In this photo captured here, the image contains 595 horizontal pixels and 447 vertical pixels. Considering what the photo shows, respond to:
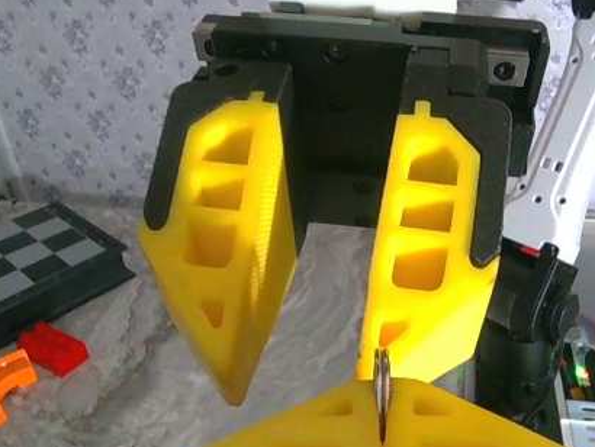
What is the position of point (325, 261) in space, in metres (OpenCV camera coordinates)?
(0.035, 0.046, 0.692)

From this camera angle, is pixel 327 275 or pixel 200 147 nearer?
pixel 200 147

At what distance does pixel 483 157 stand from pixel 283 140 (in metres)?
0.05

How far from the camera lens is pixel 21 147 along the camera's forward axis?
3.076 feet

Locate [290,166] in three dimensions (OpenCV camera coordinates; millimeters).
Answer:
(-1, -15, 149)

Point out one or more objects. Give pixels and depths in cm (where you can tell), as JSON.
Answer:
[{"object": "red block", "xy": [52, 349], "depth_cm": 57.8}, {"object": "metal keyring", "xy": [382, 380]}]

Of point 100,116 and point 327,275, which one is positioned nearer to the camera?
point 327,275

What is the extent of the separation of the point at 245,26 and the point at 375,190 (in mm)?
60

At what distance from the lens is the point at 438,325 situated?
0.11m

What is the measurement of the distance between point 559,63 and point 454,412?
2.156 feet

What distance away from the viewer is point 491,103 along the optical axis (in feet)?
0.41

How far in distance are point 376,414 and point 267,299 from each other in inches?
2.37

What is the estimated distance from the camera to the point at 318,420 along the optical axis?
7.8 cm

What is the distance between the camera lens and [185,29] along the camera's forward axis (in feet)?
2.50

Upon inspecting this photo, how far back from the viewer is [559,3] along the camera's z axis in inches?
23.43

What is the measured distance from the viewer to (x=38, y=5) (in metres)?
0.80

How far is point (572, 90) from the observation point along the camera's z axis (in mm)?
403

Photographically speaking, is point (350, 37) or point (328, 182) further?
point (328, 182)
